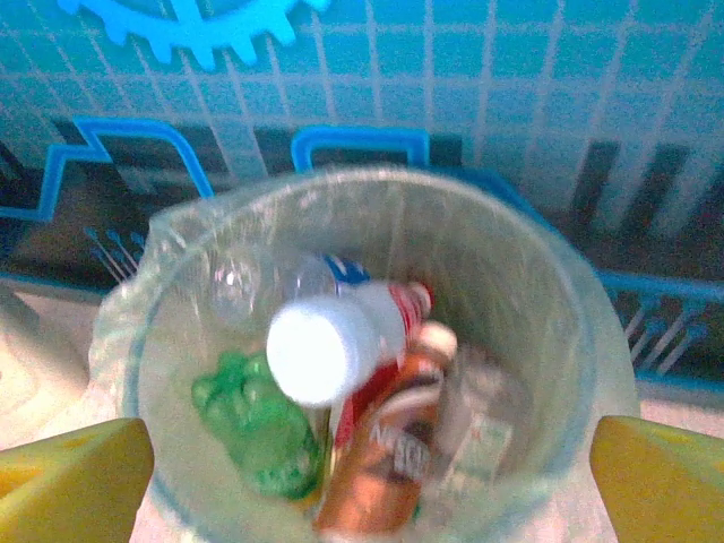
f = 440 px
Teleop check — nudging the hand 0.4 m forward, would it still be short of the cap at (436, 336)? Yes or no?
No
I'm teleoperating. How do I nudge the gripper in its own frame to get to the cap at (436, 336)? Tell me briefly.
Go 0.052 m right, 0.117 m down and 0.212 m forward.
